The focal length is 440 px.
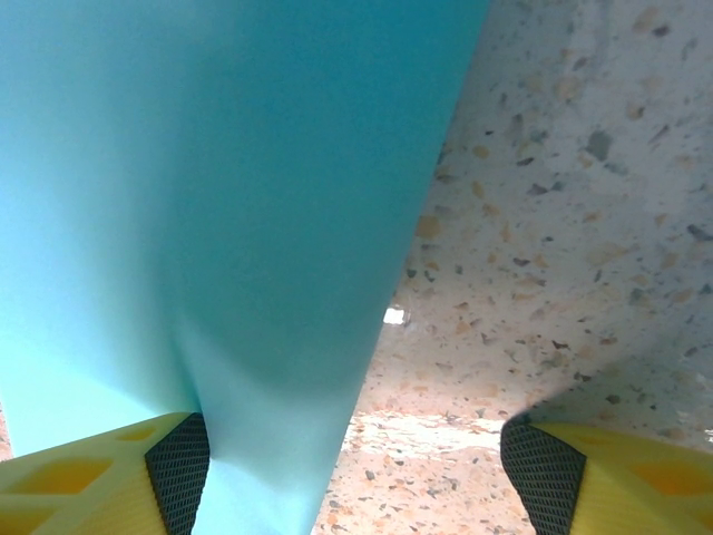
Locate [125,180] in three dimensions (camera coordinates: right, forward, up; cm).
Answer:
(-4.1, 7.6, 1.6)

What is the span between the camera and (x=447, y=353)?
8.2 cm

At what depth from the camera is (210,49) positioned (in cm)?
6.3

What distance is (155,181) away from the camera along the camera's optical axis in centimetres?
7.5

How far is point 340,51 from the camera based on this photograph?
6.0 cm

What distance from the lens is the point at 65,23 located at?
66 millimetres

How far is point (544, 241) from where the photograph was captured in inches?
2.72

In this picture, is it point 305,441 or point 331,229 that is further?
point 305,441

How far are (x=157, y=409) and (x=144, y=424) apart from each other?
0.073ft

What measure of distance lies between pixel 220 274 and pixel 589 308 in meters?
0.066

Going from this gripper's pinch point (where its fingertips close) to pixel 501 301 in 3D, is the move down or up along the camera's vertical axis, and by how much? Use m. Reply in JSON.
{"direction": "up", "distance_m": 0.030}

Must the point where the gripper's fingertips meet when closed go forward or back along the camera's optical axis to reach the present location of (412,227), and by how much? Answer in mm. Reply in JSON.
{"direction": "back", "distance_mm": 21}

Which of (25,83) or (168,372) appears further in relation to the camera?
(168,372)

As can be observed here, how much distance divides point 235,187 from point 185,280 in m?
0.023

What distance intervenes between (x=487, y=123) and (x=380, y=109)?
16 mm

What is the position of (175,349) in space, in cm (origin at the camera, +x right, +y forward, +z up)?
(-3.9, 9.2, -1.6)

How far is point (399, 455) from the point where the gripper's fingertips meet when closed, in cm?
1.1

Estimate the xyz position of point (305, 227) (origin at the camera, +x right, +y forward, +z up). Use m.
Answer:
(-0.009, 0.074, 0.007)

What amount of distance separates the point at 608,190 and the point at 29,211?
0.102m

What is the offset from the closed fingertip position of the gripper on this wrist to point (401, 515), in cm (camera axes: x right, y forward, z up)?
(0.9, 1.4, -2.5)

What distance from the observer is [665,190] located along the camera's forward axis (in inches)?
2.45

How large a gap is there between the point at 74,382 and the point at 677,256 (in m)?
0.126

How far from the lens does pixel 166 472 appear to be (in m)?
0.075

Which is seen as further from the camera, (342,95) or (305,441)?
(305,441)

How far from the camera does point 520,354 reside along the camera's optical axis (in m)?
0.079
